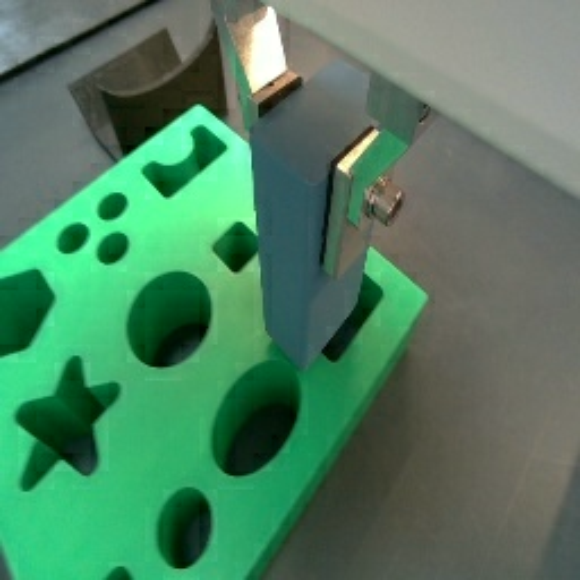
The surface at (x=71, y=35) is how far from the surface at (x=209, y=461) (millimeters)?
474mm
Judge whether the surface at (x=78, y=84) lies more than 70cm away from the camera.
no
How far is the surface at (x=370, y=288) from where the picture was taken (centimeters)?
23.4cm
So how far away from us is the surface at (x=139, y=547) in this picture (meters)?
0.164m
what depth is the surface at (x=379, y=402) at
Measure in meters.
0.244m
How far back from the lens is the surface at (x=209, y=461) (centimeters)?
18.0cm
